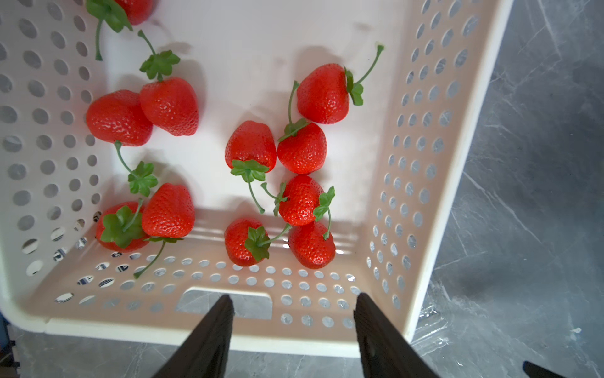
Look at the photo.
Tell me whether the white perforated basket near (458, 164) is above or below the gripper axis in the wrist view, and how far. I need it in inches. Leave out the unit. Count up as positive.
+1.7
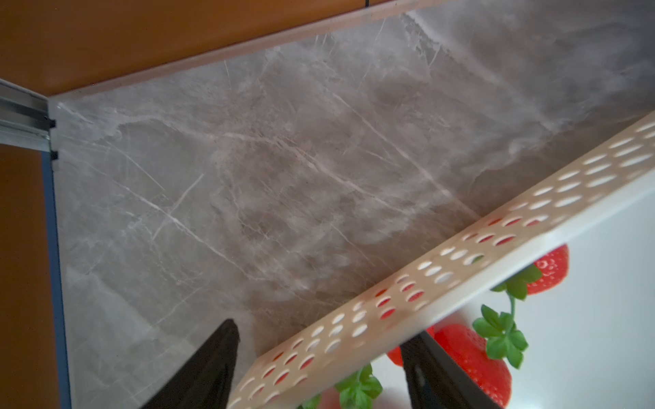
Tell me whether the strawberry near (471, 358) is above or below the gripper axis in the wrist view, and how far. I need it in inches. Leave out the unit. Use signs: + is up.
-1.7
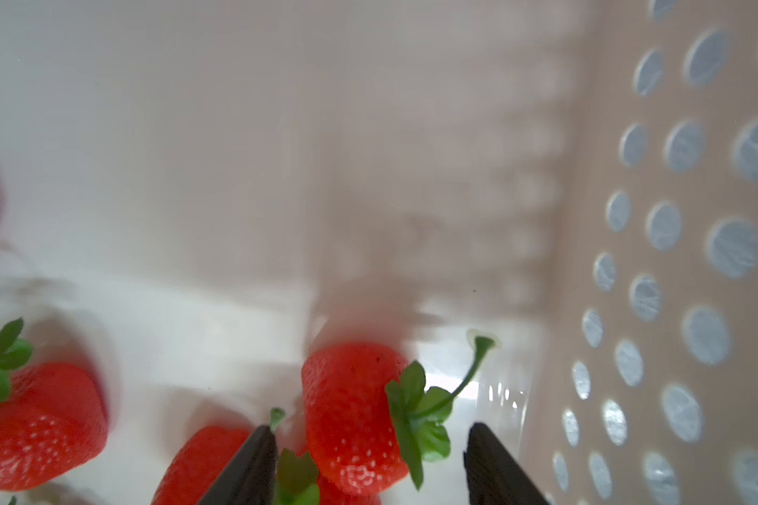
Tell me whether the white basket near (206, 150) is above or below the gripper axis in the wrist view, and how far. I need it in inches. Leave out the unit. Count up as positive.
+2.4
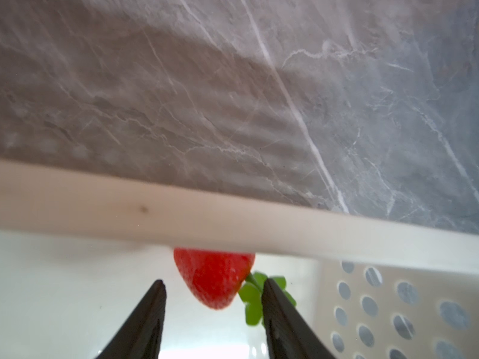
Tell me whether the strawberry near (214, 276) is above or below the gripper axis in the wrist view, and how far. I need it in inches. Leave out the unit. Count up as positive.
+0.2
